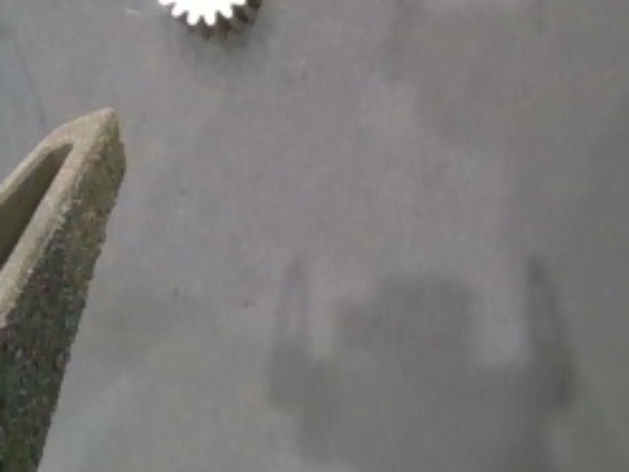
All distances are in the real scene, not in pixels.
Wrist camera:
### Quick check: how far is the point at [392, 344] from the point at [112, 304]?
Roughly 5.1 in.

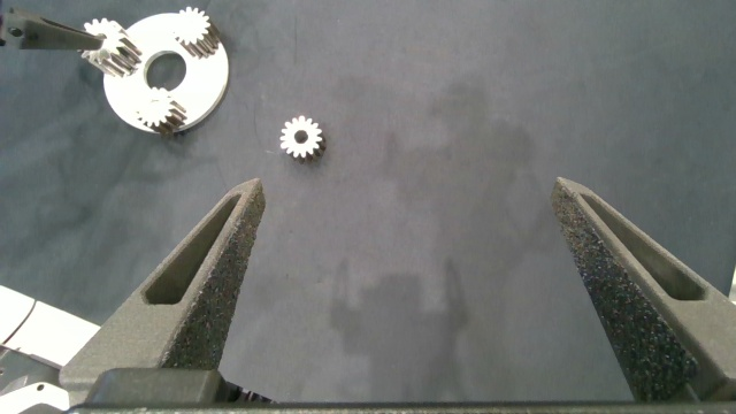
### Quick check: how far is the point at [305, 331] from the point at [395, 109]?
Roughly 9.7 in.

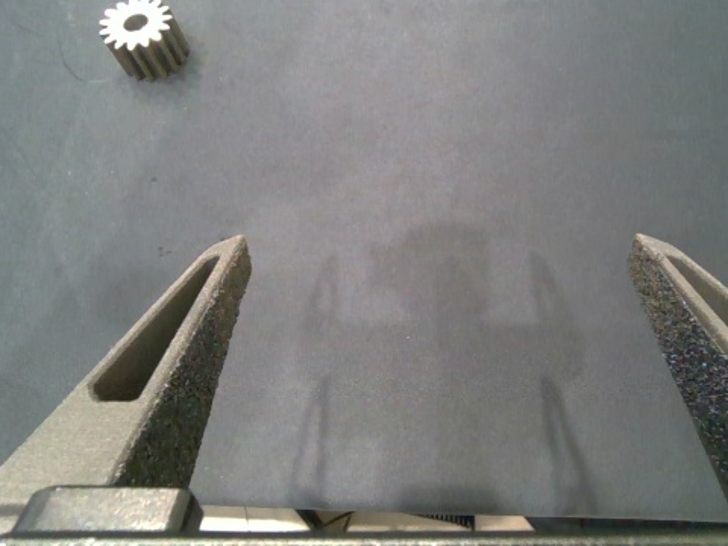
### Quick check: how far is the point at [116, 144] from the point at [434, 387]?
Roughly 8.9 in.

